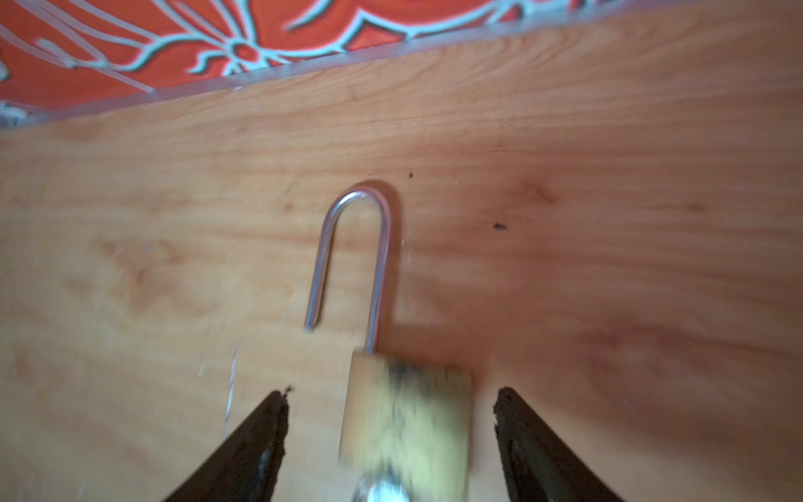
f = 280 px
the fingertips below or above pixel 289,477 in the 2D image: above
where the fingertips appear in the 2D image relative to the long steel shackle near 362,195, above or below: below
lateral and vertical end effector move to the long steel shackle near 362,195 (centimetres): left: 1.6; up: 3.4
